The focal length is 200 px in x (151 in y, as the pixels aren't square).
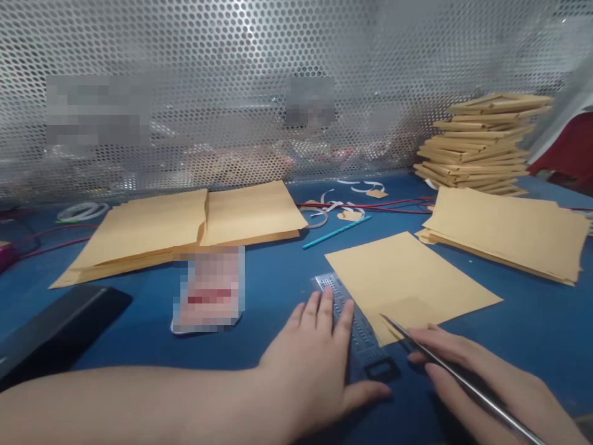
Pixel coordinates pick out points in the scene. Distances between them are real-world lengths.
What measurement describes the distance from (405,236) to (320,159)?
43.4 centimetres

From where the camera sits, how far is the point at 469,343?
16.4cm

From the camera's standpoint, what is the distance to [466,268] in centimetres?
29.4

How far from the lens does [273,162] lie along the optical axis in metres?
0.64

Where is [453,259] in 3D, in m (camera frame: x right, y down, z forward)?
(0.256, 0.079, 0.310)

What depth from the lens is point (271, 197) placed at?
512mm

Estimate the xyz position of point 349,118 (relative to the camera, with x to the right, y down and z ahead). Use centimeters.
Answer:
(24.8, -65.0, 90.9)

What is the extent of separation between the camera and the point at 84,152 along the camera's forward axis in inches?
28.15

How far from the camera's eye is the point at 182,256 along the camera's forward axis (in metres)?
0.35

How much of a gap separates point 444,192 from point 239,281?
1.557ft

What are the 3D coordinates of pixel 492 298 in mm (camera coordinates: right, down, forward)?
(260, 133, 252)

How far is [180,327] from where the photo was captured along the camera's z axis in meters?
0.26

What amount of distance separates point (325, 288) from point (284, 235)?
14.8 centimetres

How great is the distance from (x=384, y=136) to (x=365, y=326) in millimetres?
729

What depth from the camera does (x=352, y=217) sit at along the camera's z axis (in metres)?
0.43

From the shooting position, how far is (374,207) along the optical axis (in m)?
0.45

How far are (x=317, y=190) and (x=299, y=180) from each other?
0.287 feet

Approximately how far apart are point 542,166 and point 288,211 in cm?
224.6
